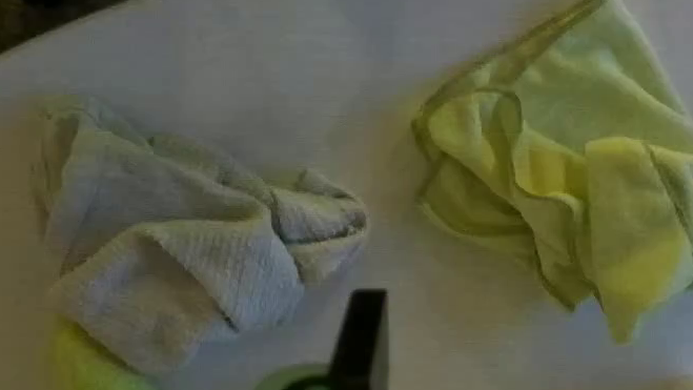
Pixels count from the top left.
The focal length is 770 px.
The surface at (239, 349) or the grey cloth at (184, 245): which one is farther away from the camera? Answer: The surface at (239, 349)
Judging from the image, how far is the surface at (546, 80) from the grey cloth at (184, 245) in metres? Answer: Roughly 0.246 m
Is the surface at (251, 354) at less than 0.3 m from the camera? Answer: No
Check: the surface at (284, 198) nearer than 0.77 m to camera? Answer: Yes
